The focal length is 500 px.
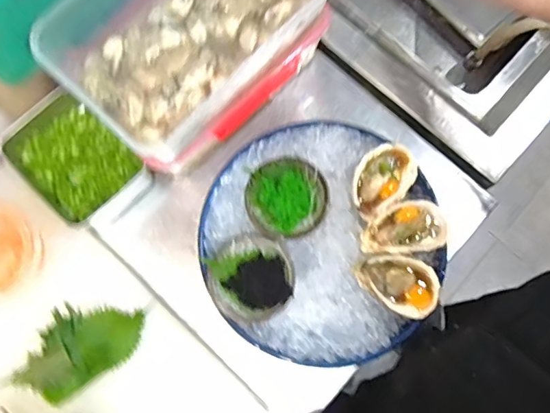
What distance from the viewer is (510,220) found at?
4.498 feet

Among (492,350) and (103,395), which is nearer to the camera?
(492,350)

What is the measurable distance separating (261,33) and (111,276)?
29.5cm

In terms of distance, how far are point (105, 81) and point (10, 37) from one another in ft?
0.322

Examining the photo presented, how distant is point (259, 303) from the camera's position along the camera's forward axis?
461 millimetres

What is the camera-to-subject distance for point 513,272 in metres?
1.321

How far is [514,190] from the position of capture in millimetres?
1391

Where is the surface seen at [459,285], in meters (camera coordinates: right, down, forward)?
(0.477, 0.205, 1.287)

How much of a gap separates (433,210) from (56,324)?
1.291 feet

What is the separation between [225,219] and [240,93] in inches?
5.06

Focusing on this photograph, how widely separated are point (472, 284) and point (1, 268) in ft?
3.691

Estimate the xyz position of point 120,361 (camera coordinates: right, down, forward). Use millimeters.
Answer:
(-150, 151, 494)

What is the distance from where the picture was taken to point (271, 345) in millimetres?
483

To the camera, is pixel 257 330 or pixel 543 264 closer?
pixel 257 330

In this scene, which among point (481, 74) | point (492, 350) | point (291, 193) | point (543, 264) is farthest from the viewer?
point (543, 264)

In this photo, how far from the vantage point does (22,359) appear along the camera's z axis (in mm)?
495

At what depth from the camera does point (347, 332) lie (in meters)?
0.484

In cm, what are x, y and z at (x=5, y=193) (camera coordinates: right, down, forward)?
(-26.3, -1.3, 49.4)

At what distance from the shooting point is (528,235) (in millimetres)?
1367

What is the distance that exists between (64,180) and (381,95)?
0.374 meters

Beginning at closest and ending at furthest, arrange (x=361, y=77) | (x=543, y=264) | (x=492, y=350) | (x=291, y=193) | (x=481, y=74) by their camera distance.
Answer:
(x=492, y=350), (x=291, y=193), (x=361, y=77), (x=481, y=74), (x=543, y=264)

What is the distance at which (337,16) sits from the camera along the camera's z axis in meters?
0.606

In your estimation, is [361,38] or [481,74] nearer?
[361,38]
